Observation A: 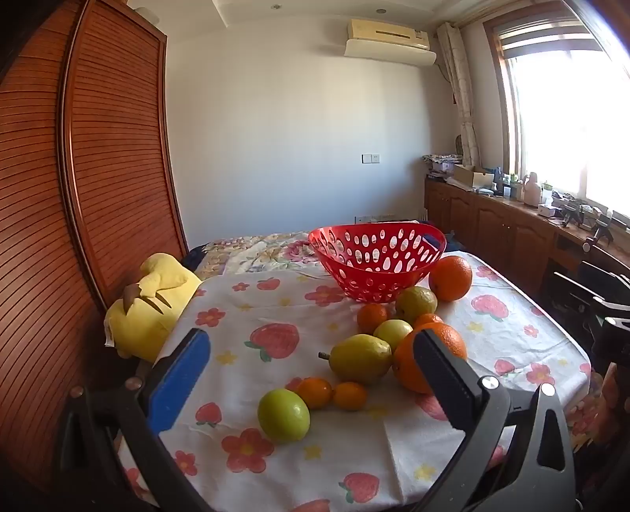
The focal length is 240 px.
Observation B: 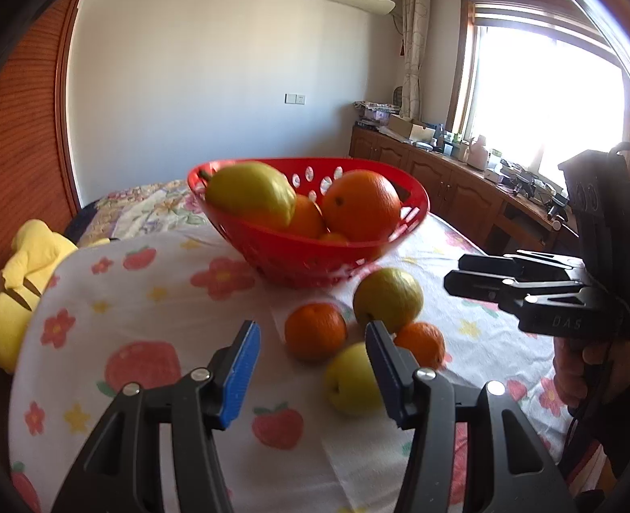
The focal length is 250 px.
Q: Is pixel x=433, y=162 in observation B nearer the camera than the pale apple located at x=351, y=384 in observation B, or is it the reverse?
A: The pale apple located at x=351, y=384 in observation B.
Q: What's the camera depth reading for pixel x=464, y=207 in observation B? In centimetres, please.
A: 124.1 centimetres.
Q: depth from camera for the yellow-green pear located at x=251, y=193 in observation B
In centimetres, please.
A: 15.7 centimetres.
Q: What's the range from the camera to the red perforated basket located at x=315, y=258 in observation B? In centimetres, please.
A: 16.9 centimetres.
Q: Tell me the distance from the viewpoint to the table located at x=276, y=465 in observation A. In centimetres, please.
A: 16.7 centimetres.
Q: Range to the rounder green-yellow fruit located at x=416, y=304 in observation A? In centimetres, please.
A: 31.8 centimetres.
